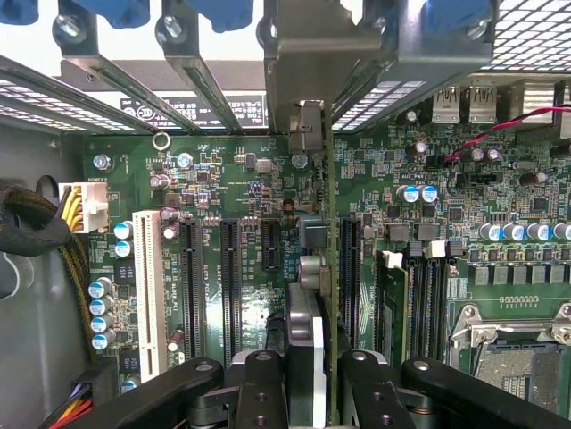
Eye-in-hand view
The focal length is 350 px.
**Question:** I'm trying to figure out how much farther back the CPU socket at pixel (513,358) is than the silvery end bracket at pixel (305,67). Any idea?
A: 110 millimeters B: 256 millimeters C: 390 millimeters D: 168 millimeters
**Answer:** A

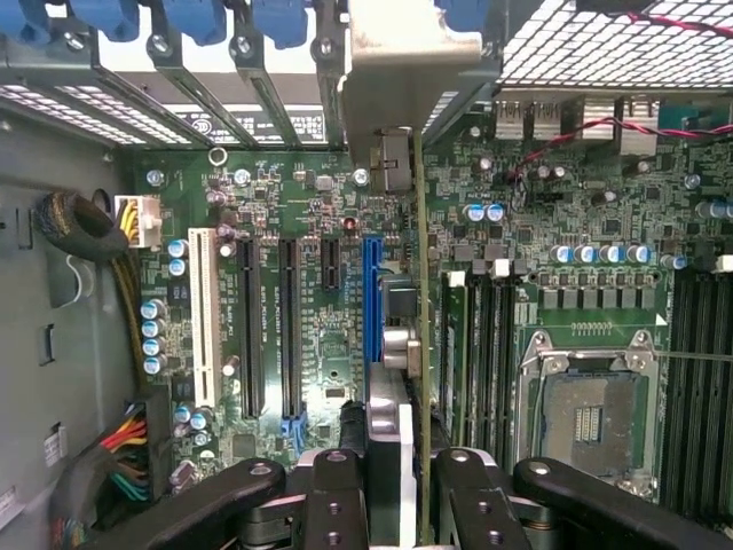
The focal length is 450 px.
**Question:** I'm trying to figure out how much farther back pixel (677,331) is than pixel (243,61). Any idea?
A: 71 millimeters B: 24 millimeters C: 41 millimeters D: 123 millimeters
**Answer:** D

